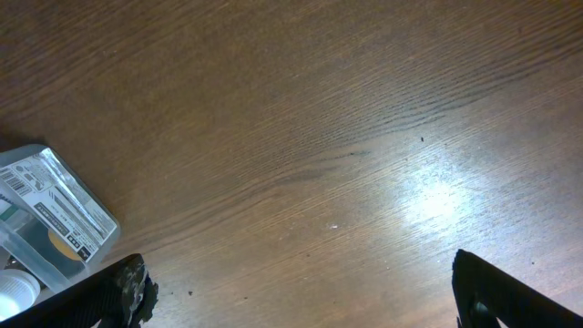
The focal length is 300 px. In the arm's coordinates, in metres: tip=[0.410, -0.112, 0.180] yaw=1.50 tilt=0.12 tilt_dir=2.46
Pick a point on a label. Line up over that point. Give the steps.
Label: pixel (41, 181)
Spot straight below the gripper: (276, 134)
Error right in the picture ≈ -0.186 m
Error up in the picture ≈ -0.026 m
Picture right, in the arm's axes = (cos(yaw), sin(yaw)) = (cos(1.50), sin(1.50)) = (0.071, 0.997)
Picture up, in the arm's axes = (-sin(yaw), cos(yaw)) = (-0.997, 0.071)
Move = error right × picture right + error up × picture up = -0.186 × (0.071, 0.997) + (-0.026) × (-0.997, 0.071) = (0.013, -0.187) m
Target = tip + move = (0.410, -0.112) + (0.013, -0.187) = (0.423, -0.299) m
Length of the move = √(0.013² + (-0.187)²) = 0.187 m
Lined up already (within 0.02 m)? 0.187 ≥ 0.02, so no
